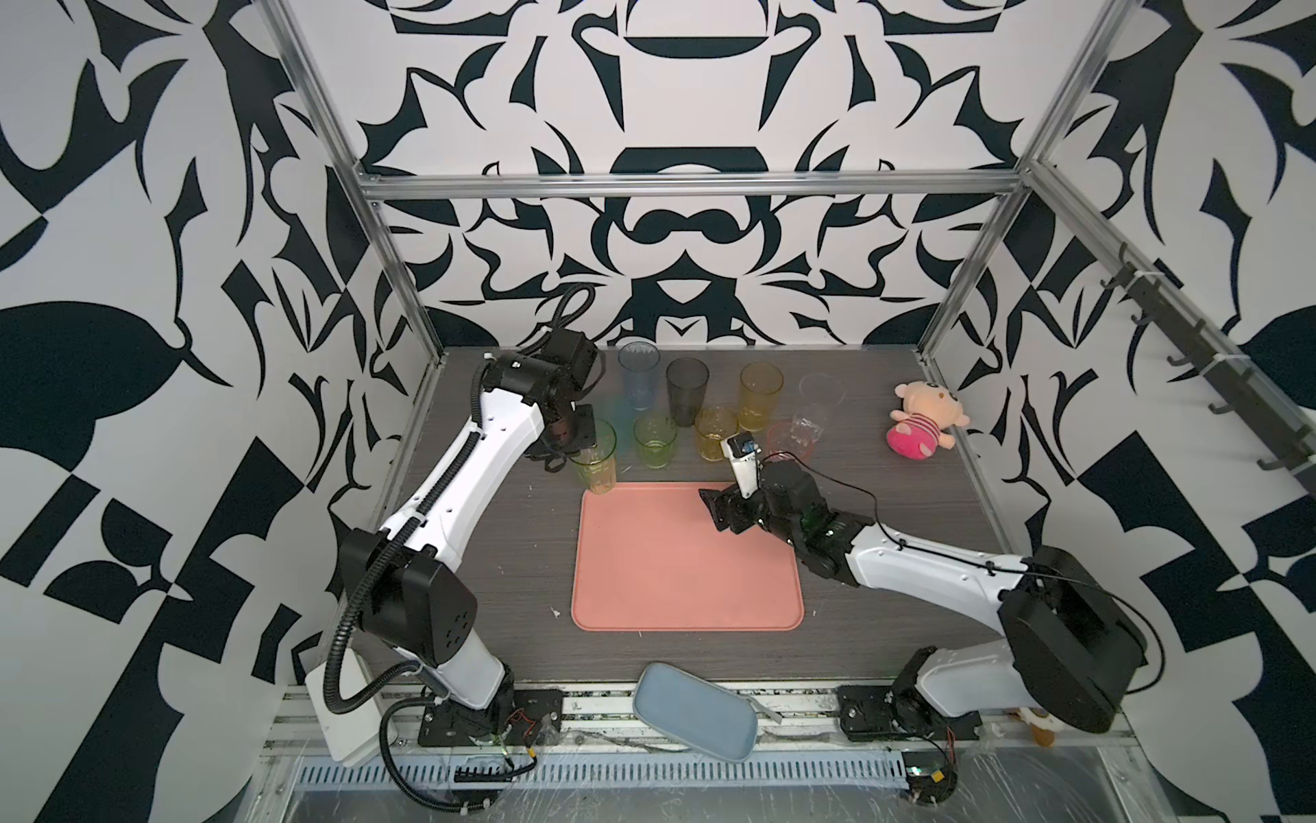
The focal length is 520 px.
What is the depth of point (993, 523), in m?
0.99
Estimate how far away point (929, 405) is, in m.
1.06
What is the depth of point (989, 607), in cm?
47.3
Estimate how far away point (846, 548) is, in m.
0.61
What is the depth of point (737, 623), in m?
0.84
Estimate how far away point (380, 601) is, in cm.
46.4
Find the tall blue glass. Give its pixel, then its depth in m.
(639, 360), 1.066 m
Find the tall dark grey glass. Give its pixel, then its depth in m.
(687, 378), 1.020 m
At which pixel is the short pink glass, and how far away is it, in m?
(785, 441), 1.032 m
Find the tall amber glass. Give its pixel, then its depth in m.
(760, 381), 1.004 m
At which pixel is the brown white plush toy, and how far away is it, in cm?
(1045, 737), 72.5 cm
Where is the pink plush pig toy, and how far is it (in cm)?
(929, 415), 104.1 cm
